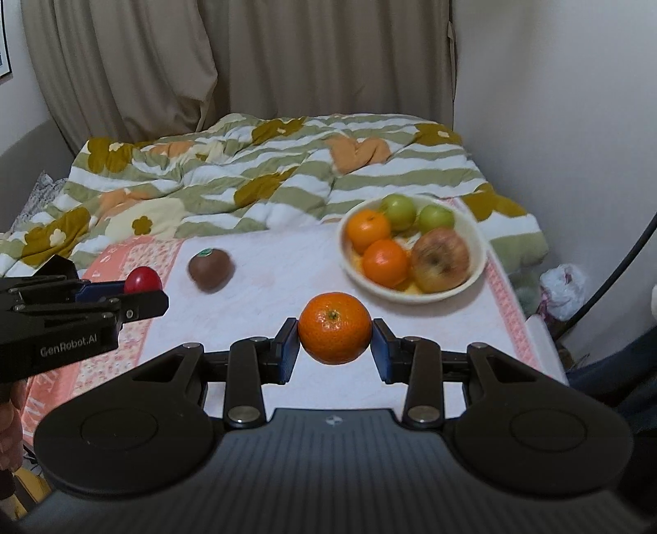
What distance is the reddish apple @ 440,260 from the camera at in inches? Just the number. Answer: 12.6
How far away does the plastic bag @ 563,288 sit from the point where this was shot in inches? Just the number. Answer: 25.5
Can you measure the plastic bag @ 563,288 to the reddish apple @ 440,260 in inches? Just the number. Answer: 23.8
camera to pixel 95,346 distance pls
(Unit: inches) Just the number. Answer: 4.1
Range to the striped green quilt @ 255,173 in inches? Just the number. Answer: 38.4
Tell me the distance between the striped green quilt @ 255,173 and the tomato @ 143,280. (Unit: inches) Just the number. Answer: 33.6
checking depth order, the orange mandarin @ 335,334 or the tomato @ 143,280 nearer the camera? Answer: orange mandarin
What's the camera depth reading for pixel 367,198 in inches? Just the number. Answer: 33.5
